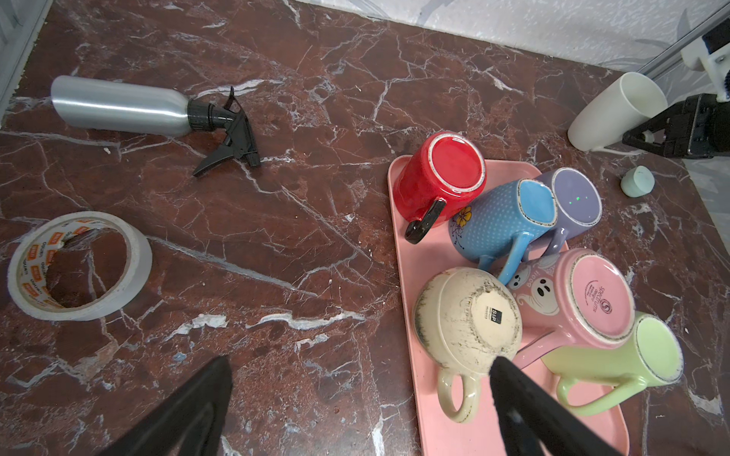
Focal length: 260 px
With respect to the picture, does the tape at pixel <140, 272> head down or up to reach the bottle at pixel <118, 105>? up
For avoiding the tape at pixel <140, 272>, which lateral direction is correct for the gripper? right
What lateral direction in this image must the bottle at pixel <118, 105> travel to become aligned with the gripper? right
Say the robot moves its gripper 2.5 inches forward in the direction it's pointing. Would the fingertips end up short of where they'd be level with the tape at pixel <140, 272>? yes
